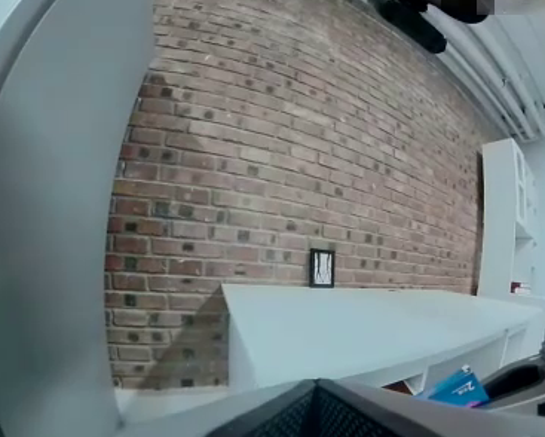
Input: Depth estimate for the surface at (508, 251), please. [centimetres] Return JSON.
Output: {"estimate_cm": 102.3}
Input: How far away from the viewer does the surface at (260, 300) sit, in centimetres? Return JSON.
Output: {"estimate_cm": 53.6}
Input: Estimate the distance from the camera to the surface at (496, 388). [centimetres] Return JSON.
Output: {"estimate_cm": 11.8}
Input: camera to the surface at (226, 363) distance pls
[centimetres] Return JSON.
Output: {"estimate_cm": 70.7}
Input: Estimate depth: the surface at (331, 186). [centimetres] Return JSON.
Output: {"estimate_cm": 93.0}
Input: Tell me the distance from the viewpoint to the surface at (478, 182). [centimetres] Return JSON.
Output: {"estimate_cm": 140.0}
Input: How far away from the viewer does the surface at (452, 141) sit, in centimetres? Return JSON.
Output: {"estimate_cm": 130.1}
